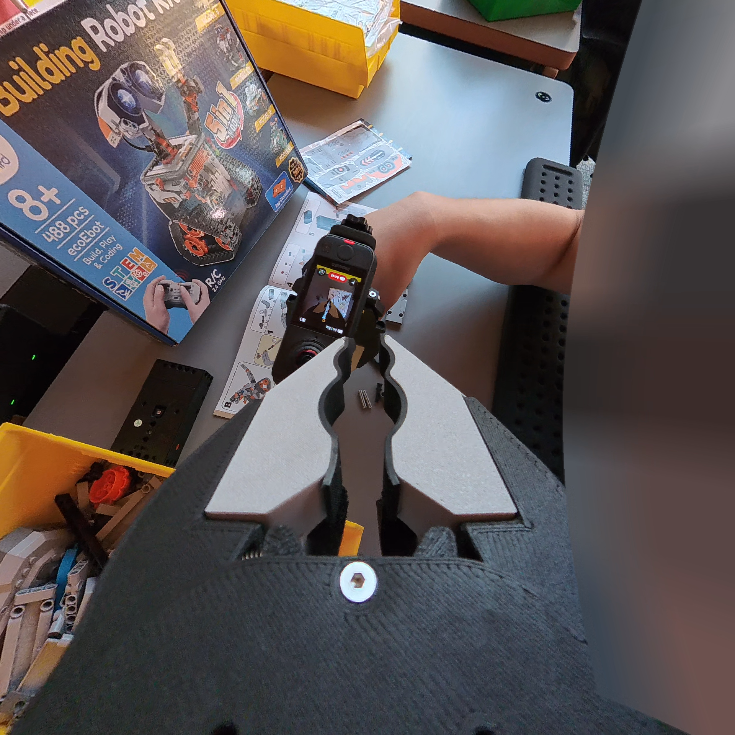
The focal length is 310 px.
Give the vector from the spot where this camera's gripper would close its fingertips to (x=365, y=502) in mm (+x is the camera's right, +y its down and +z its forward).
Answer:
(-2, 162, 184)

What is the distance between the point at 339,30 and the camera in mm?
488

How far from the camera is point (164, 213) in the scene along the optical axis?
310mm

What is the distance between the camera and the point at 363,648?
0.043 metres

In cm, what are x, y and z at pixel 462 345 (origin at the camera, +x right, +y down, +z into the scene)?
(12.9, -3.0, 41.8)

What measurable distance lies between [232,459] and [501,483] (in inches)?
2.51

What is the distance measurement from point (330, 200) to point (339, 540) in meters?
0.464

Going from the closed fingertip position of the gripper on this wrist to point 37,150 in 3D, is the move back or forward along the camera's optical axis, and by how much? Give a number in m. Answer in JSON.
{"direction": "forward", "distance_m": 0.080}

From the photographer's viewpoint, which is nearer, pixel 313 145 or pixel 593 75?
pixel 313 145

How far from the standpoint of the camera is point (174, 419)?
323 millimetres

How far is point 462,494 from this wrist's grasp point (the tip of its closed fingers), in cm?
9.7

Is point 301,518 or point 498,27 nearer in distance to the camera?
point 301,518

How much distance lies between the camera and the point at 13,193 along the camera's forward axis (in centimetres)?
22.7

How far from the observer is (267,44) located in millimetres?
538

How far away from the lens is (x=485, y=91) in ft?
2.064

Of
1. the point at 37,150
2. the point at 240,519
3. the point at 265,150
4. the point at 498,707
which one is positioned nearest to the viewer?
the point at 498,707

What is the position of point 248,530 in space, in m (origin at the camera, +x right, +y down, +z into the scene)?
(-0.024, 0.033, 0.062)

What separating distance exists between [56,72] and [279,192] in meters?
0.221

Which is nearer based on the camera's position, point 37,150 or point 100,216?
point 37,150

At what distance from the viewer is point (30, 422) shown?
328 mm

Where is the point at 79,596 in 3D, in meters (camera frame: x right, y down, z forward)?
(-0.230, 0.183, 0.246)

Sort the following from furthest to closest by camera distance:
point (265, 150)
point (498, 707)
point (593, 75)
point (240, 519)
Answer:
point (593, 75)
point (265, 150)
point (240, 519)
point (498, 707)

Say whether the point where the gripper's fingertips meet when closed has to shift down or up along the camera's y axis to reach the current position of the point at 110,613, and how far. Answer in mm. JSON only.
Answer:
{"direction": "down", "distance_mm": 54}

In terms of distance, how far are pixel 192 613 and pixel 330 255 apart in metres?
0.200

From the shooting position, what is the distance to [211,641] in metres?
0.044

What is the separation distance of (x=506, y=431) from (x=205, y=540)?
0.075m
